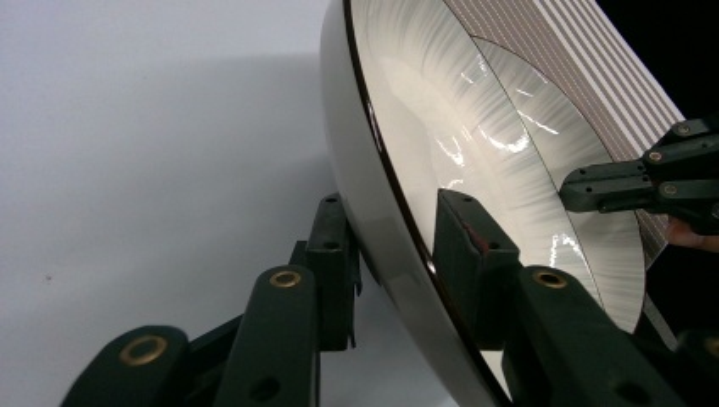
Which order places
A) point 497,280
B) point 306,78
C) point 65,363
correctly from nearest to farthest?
point 497,280 → point 65,363 → point 306,78

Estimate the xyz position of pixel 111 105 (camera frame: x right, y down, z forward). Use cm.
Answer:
(-10.0, -3.9, 14.7)

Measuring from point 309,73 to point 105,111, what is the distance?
0.098m

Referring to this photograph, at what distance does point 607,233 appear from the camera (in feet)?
0.671

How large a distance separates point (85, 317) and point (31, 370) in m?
0.018

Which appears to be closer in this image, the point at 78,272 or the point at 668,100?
the point at 78,272

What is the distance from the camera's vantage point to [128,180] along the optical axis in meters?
0.139

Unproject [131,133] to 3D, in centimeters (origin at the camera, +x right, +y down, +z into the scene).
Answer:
(-9.1, -2.8, 14.6)

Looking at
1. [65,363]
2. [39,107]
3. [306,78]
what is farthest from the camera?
[306,78]

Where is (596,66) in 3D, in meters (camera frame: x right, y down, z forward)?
(0.242, -0.140, 0.374)

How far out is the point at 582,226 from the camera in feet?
0.678

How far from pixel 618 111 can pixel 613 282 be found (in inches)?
9.43

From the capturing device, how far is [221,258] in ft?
0.471

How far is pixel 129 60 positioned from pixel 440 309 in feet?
0.543

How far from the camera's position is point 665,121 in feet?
1.306

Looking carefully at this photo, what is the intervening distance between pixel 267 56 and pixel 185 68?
0.042 meters

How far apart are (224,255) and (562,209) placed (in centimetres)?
18.2

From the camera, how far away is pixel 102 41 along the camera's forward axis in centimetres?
15.5

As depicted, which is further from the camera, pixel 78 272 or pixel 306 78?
pixel 306 78

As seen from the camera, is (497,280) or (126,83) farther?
(126,83)

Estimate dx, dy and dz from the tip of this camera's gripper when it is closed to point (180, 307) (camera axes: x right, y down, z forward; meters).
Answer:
(-0.074, 0.030, 0.017)

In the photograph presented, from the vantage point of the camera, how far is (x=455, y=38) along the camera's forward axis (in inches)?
8.07

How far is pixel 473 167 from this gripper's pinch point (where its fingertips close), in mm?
117

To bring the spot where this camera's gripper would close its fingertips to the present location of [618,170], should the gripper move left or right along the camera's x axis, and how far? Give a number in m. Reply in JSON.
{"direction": "right", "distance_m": 0.126}

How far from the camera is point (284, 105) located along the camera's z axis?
0.185 m

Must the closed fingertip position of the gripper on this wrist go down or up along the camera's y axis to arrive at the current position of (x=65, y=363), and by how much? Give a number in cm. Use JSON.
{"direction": "down", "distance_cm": 4.1}

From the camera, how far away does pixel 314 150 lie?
0.183 m
